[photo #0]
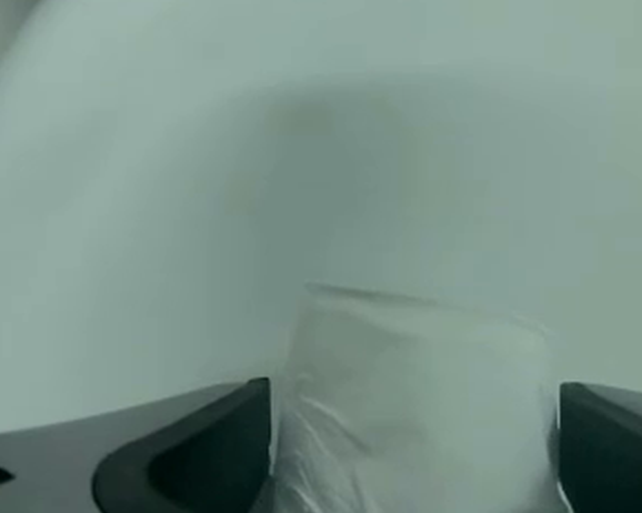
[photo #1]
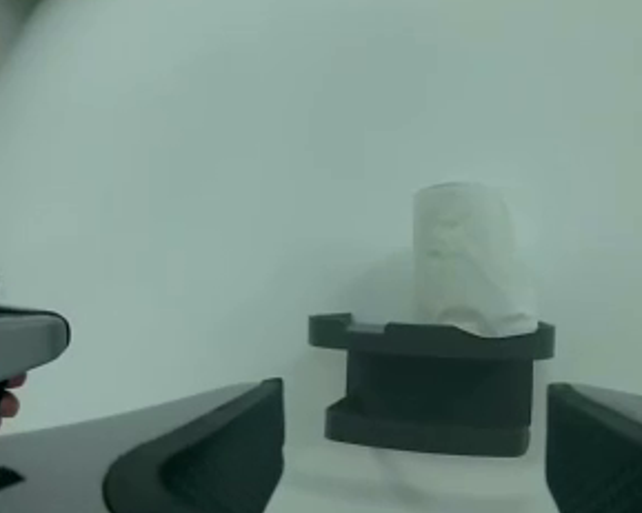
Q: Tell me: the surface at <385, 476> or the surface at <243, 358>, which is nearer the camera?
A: That's the surface at <385, 476>.
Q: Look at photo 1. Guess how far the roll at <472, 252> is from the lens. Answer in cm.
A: Around 20.5 cm.
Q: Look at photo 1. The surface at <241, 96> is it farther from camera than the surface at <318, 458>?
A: yes
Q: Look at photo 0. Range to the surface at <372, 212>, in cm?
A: 17.1 cm, roughly.
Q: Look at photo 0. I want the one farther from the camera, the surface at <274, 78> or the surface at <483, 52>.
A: The more distant is the surface at <274, 78>.
